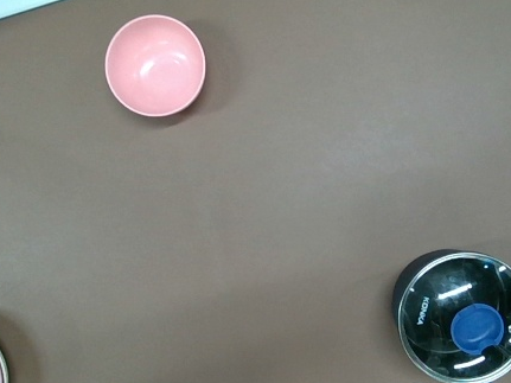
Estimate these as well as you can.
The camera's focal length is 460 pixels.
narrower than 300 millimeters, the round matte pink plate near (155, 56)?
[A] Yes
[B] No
A
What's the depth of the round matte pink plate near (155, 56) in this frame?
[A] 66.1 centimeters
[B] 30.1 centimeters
A
